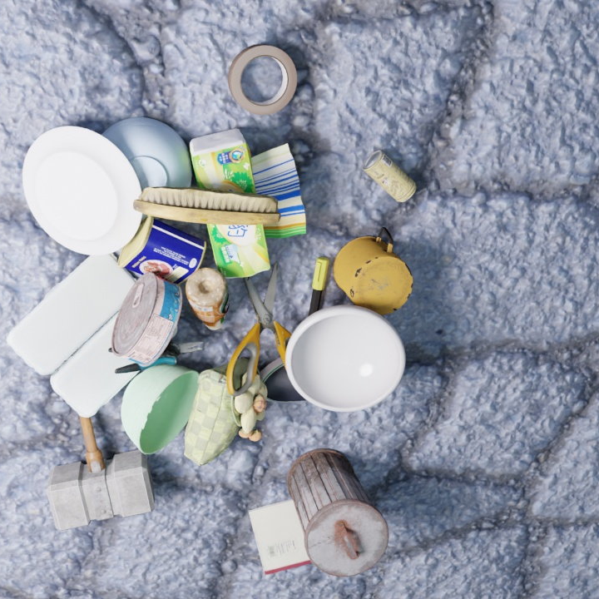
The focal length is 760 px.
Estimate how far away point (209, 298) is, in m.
1.099
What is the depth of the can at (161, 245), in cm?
110.9
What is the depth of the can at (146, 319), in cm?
109.9
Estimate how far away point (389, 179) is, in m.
1.123
